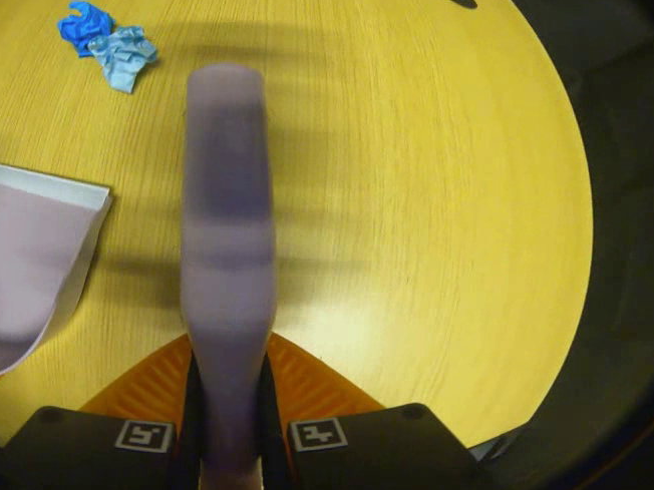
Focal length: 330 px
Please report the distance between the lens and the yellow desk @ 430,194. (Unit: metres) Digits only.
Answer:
0.217
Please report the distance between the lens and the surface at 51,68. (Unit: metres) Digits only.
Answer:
0.146
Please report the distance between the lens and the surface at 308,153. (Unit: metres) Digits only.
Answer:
0.196
